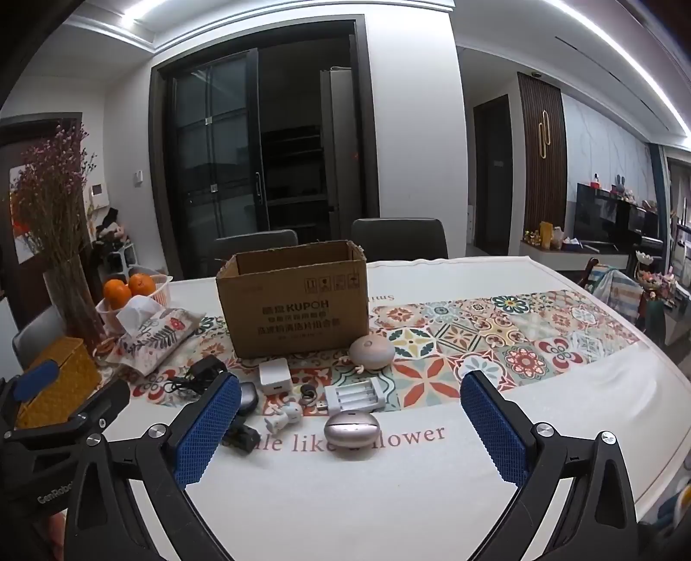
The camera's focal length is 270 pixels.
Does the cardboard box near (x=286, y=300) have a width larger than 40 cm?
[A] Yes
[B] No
[B]
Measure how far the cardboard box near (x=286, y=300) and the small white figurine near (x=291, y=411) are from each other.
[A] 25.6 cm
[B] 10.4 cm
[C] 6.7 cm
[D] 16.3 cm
[D]
